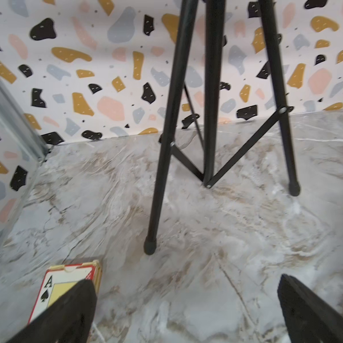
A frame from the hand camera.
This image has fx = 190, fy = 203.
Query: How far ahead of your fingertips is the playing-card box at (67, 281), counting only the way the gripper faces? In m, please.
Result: About 0.092 m, forward only.
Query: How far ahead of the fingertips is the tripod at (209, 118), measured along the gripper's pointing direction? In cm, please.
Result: Around 17.4 cm forward.
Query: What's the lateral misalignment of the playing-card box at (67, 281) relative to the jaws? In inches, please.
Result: Around 5.7 in to the left.
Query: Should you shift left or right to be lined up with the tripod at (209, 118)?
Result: Right, judging by the image.
